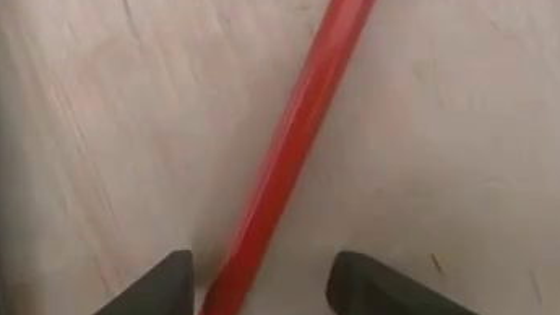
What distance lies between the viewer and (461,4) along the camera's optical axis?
7.7 cm

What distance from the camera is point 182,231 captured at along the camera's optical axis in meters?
0.078

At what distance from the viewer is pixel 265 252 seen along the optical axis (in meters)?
0.078

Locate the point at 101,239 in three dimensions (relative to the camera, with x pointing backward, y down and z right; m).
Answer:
(-0.077, 0.012, -0.027)

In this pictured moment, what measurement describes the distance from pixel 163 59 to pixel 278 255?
1.31 inches

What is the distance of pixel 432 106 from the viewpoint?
0.077 meters

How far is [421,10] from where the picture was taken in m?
0.076

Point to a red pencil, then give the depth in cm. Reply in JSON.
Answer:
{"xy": [304, 96], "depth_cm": 7.5}

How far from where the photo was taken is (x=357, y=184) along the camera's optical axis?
7.7cm

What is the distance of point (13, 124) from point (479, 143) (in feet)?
0.221

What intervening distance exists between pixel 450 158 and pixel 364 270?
20 mm

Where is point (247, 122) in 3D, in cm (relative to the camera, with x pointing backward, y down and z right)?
(-7.7, -0.5, -0.5)

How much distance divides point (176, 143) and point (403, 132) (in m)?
0.032

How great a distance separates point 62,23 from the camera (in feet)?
0.238

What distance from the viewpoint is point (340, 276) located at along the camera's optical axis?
0.268 ft
